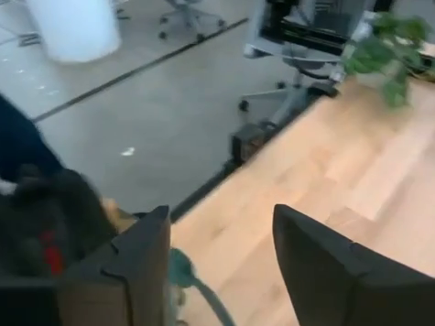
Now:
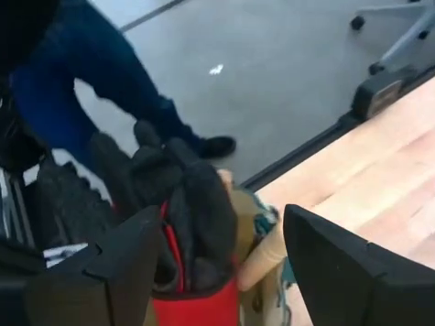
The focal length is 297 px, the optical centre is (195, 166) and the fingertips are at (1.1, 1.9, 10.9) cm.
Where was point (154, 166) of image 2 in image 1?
[33, 197]
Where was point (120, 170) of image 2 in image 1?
[1, 208]
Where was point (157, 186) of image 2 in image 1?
[38, 216]
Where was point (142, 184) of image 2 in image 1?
[24, 217]
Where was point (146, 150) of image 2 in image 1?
[29, 179]
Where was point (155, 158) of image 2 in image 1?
[33, 185]
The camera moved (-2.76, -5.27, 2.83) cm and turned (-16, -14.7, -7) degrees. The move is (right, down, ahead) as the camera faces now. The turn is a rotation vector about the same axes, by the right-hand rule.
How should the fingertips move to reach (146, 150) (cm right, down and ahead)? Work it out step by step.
In image 1: (29, 179)
Lens distortion: small
Without the rotation = (29, 179) rotated by (16, 14.7, 7) degrees = (119, 83)
Shift in y = 83 - 150 = -67 px
Pixels from centre = 83 - 166 = -83 px
Depth = (focal length * move down - pixels from centre * move ahead) / shift = (297 * (-5.27) - (-83) * 2.83) / (-67) = (-1565.19 - (-234.89)) / (-67) = -1330.3 / (-67) = 19.9 cm
Right of the camera = (x - centre x) * depth / focal length = (146 - 195) * 19.9 / 297 = -3.3 cm
Down from the camera = (y - centre y) * depth / focal length = (150 - 166) * 19.9 / 297 = -1.1 cm
From the fingertips = (right, down, depth) - fingertips = (-3.3, -1.1, 19.9) - (1.1, 1.9, 10.9) = (-4.4, -3.0, 9.0) cm
Would the fingertips close on that exact spot? no
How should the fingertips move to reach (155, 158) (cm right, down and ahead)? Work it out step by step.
In image 1: (33, 185)
Lens distortion: small
Without the rotation = (33, 185) rotated by (16, 14.7, 7) degrees = (122, 89)
Shift in y = 89 - 158 = -69 px
Pixels from centre = 89 - 166 = -77 px
Depth = (focal length * move down - pixels from centre * move ahead) / shift = (297 * (-5.27) - (-77) * 2.83) / (-69) = (-1565.19 - (-217.91)) / (-69) = -1347.28 / (-69) = 19.5 cm
Right of the camera = (x - centre x) * depth / focal length = (155 - 195) * 19.5 / 297 = -2.6 cm
Down from the camera = (y - centre y) * depth / focal length = (158 - 166) * 19.5 / 297 = -0.5 cm
From the fingertips = (right, down, depth) - fingertips = (-2.6, -0.5, 19.5) - (1.1, 1.9, 10.9) = (-3.7, -2.4, 8.6) cm
Would the fingertips close on that exact spot? no
